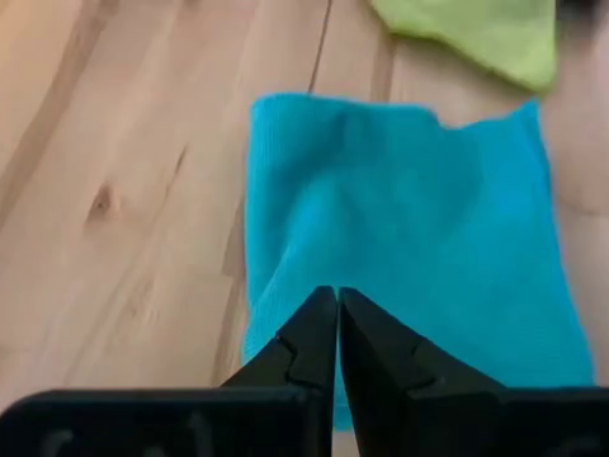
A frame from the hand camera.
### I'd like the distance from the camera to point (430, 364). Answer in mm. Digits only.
64

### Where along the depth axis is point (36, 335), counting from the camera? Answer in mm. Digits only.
161

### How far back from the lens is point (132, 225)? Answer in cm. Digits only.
18.4

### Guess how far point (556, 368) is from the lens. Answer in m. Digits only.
0.172

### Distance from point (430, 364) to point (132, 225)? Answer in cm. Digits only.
15.6

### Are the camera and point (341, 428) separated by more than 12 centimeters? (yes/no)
yes

